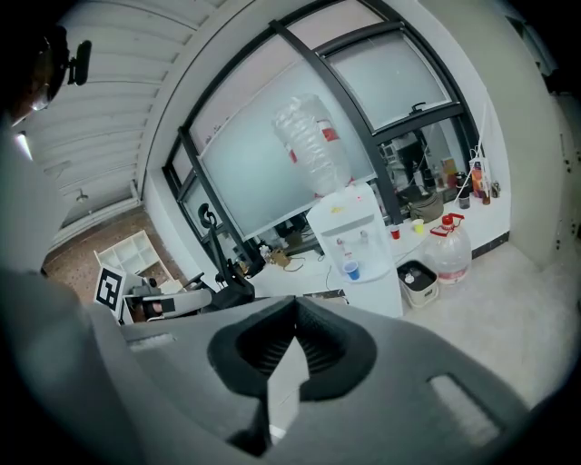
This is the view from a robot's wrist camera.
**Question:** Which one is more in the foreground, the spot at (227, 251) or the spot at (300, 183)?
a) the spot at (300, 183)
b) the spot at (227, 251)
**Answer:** a

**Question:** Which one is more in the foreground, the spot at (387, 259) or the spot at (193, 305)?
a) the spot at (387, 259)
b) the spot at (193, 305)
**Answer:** b

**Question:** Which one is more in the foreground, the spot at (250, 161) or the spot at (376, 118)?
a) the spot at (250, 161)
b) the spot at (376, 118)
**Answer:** b

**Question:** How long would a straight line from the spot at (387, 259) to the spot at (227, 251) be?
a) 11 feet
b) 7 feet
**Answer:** b

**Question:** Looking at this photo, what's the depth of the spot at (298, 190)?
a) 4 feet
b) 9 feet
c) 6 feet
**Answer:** a

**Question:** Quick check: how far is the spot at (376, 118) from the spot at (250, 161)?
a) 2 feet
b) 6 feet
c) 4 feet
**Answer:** c

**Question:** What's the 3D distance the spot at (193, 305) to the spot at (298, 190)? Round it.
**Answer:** 4 feet

